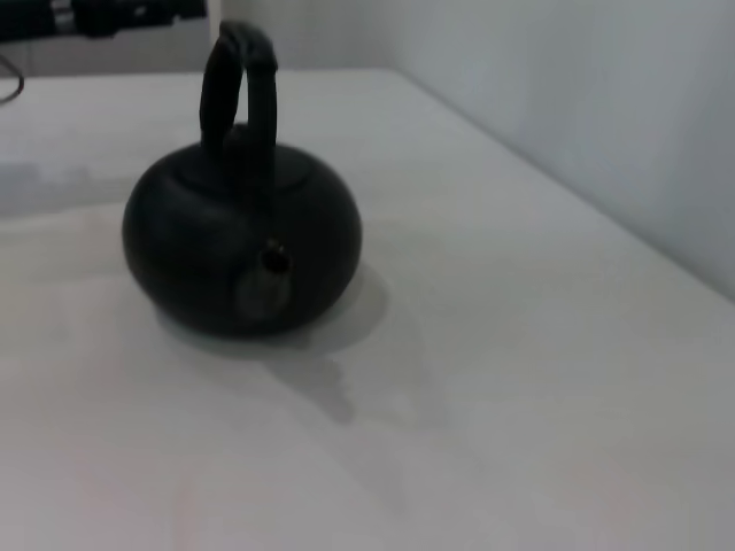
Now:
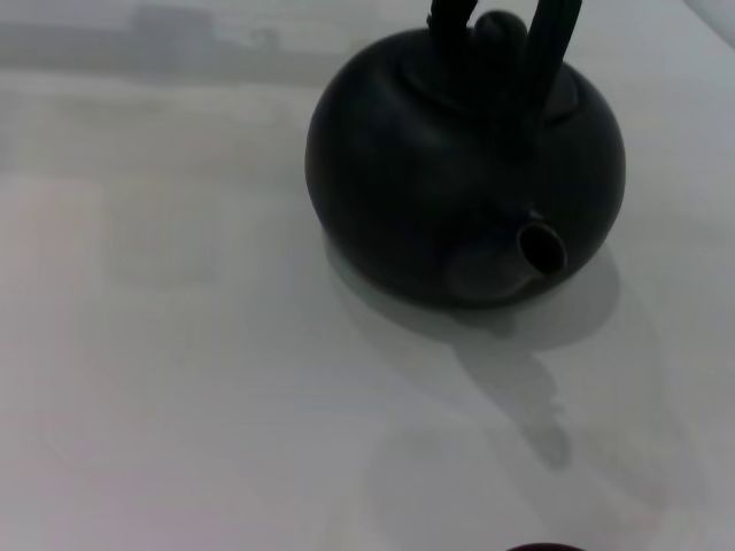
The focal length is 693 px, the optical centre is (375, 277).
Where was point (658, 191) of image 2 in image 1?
[414, 229]
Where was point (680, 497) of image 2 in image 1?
[436, 422]
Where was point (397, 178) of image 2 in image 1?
[189, 245]
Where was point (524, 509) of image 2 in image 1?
[325, 453]
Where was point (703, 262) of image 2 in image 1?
[448, 271]
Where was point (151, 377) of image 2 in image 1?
[24, 432]
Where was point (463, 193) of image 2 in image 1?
[236, 244]
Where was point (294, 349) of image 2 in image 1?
[139, 391]
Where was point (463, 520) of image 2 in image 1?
[281, 471]
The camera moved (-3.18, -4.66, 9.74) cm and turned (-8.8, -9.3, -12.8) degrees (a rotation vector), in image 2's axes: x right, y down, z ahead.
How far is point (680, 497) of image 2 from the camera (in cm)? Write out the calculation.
In image 1: (436, 422)
Lens distortion: small
Without the rotation = (436, 422) rotated by (8.8, 9.3, 12.8) degrees = (526, 339)
Shift in y = 339 - 497 = -158 px
Pixels from centre = 339 - 277 = 62 px
Depth = (focal length * move down - pixels from centre * move ahead) / shift = (693 * (-4.66) - 62 * 9.74) / (-158) = (-3229.38 - 603.88) / (-158) = -3833.26 / (-158) = 24.3 cm
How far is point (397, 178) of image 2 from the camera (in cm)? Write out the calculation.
In image 1: (189, 245)
Lens distortion: small
Without the rotation = (189, 245) rotated by (8.8, 9.3, 12.8) degrees = (325, 112)
Shift in x = 325 - 397 = -72 px
Pixels from centre = 325 - 375 = -50 px
Depth = (focal length * move right - pixels from centre * move ahead) / shift = (693 * (-3.18) - (-50) * 9.74) / (-72) = (-2203.74 - (-487)) / (-72) = -1716.74 / (-72) = 23.8 cm
